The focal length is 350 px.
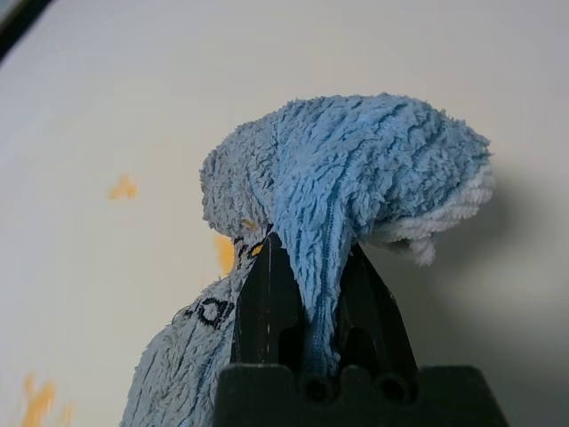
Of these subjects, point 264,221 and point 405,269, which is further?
point 405,269

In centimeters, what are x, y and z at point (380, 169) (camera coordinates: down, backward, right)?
(-1.2, -9.9, 2.9)

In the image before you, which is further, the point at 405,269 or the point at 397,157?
the point at 405,269

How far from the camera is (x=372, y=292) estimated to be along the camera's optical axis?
87 mm

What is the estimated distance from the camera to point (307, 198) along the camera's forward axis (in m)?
0.10

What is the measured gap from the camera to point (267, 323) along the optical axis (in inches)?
3.12

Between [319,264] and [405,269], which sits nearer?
[319,264]

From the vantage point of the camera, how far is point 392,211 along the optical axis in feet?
0.34

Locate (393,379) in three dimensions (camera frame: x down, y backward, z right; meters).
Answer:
(0.031, -0.064, 0.021)

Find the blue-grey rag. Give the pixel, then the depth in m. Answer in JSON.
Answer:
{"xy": [355, 160], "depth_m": 0.097}

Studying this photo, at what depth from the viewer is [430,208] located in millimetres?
107

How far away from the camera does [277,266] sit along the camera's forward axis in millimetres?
94

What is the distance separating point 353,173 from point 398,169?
15 millimetres

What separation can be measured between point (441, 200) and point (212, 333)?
8.0 centimetres

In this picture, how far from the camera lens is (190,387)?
94 mm

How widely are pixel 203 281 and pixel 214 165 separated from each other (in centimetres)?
9.5

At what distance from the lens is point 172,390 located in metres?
0.10

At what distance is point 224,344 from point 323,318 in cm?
3.2
